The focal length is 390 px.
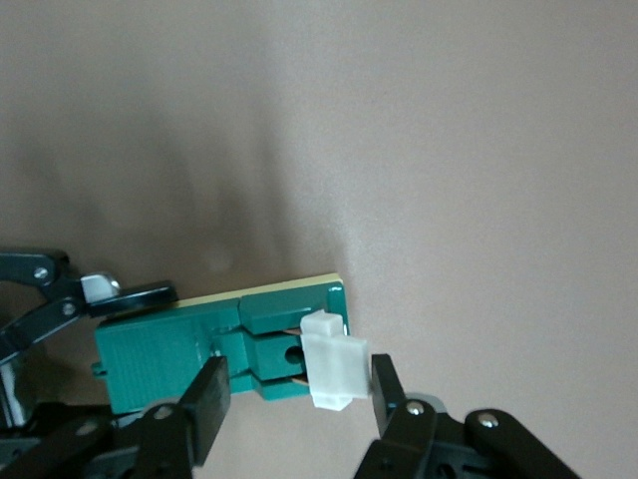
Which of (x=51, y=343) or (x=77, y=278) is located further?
(x=51, y=343)

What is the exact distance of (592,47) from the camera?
220 mm

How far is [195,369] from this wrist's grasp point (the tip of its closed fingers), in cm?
5.2

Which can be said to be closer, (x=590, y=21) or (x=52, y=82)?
(x=52, y=82)

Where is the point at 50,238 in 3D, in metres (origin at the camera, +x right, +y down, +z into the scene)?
(-0.139, -0.002, 0.196)

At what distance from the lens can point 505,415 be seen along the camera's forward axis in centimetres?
10.9

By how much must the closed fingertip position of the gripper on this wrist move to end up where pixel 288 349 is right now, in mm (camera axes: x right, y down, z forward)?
(-4, -11, 9)

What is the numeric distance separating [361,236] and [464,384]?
11.3 cm

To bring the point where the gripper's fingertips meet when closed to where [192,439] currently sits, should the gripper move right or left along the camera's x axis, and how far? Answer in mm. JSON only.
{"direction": "left", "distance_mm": 29}

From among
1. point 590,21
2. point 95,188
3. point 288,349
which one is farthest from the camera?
point 590,21

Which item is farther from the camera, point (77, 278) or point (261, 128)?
point (261, 128)

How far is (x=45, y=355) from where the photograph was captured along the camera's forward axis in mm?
202

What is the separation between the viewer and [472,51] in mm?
212

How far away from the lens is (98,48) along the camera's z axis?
0.189m

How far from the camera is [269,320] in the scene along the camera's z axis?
168mm

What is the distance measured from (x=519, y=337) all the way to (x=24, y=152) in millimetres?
292

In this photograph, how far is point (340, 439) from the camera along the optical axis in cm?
22.8

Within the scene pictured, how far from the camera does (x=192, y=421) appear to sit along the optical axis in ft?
0.394

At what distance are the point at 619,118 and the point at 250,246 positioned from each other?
229 mm

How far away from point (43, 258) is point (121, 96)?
3.45 inches

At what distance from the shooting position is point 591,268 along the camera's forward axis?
236mm

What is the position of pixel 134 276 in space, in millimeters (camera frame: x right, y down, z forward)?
(-99, 19, 204)

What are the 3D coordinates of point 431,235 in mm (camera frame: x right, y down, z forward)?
(63, -3, 221)

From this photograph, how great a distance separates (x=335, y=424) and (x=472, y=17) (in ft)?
0.798

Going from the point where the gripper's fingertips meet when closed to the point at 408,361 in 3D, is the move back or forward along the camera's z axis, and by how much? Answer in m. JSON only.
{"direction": "forward", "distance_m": 0.064}

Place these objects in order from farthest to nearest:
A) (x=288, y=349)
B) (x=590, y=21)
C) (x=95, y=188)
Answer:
1. (x=590, y=21)
2. (x=95, y=188)
3. (x=288, y=349)

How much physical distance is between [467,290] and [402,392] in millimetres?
118
